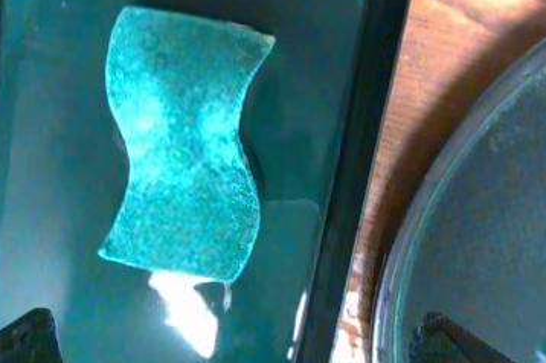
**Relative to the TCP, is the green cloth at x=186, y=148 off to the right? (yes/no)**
no

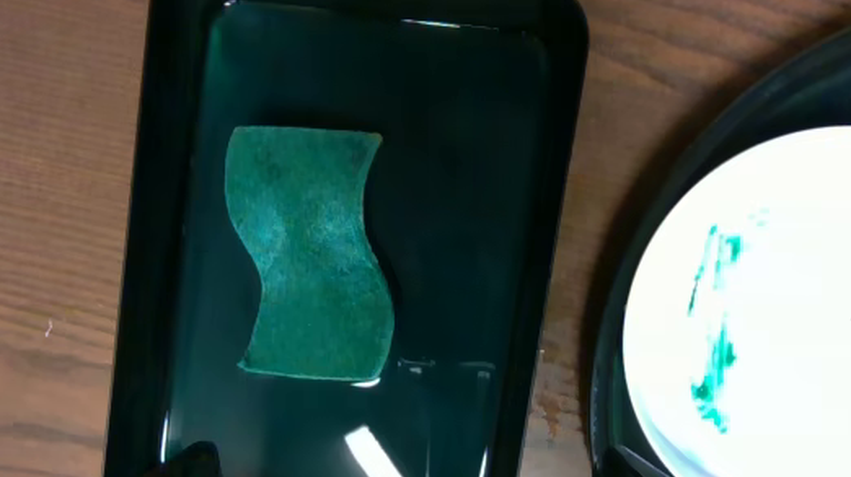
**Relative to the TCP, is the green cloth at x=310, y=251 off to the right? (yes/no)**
no

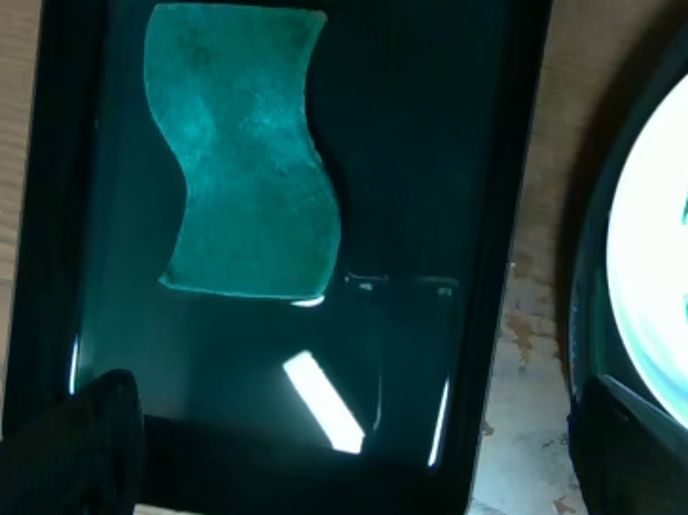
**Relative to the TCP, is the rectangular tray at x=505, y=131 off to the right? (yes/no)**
yes

